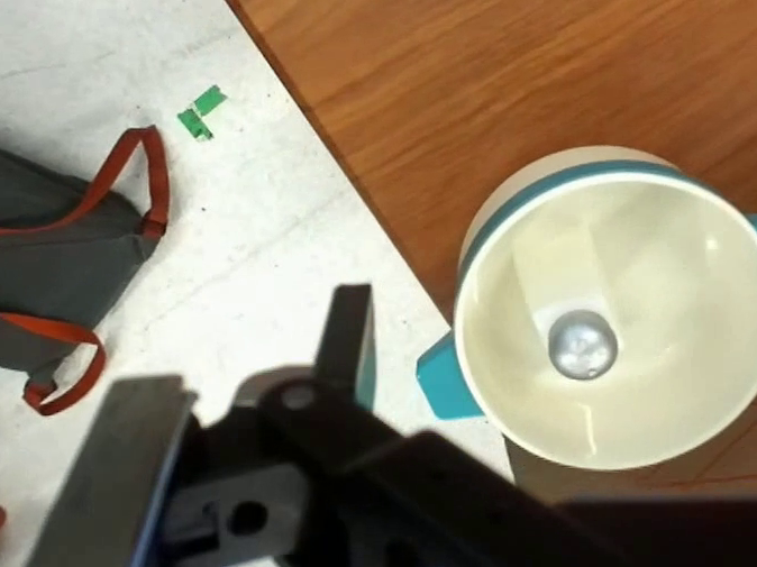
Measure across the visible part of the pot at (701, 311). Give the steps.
True size ≈ 12.8 cm
Edges: (560, 464), (679, 169)
Size in the image = √((679 − 560)² + (464 − 169)²) = 318 px
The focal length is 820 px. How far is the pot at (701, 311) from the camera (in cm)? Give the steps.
Distance from the camera = focal length × true size / size in the image = 820 × 12.8 / 318 = 33.0 cm
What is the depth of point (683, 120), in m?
0.348
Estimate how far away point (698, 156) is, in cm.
35.4
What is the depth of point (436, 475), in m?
0.091
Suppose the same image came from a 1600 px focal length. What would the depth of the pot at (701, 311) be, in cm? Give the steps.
Distance from the camera = focal length × true size / size in the image = 1600 × 12.8 / 318 = 64.4 cm
